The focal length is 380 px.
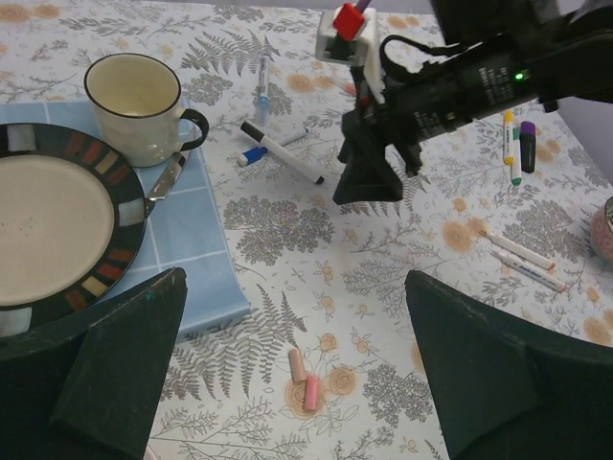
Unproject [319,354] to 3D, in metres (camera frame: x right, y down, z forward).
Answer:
(0.021, 0.123, 0.382)

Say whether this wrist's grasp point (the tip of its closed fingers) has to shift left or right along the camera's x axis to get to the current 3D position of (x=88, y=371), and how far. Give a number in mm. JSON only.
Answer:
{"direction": "left", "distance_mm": 45}

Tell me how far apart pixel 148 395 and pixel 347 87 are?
0.553 meters

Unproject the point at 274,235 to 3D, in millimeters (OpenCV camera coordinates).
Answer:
(-28, 2, 431)

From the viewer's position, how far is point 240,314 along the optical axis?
1.163 feet

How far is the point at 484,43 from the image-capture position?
0.285 meters

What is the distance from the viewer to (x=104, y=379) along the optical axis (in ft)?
0.292

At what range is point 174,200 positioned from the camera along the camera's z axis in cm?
41.7

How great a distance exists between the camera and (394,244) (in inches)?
18.38

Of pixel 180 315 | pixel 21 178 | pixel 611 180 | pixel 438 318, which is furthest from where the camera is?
pixel 611 180

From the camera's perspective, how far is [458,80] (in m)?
0.295

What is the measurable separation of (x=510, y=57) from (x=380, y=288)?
0.259 meters

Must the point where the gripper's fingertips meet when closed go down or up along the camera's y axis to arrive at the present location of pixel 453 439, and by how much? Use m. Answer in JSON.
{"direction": "down", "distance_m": 0.040}

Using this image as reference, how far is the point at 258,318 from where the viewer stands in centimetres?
38.3

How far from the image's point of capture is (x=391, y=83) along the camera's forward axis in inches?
12.88

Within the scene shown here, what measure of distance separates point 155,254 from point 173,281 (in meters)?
0.267

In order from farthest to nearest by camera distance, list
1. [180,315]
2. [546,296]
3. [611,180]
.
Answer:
[611,180] → [546,296] → [180,315]

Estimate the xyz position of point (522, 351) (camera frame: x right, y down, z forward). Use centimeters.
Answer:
(4.4, 2.3, 7.3)

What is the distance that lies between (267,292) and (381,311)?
0.427 feet

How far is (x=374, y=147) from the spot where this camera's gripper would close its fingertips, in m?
0.202

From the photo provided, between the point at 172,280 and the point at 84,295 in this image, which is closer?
the point at 172,280

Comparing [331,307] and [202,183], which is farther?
[202,183]

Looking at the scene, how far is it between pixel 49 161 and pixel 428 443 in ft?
1.574

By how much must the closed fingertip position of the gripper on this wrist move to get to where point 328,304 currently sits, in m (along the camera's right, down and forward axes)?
(0.033, 0.059, 0.259)

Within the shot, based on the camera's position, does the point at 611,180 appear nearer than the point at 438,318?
No

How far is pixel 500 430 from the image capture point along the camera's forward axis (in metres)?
0.081
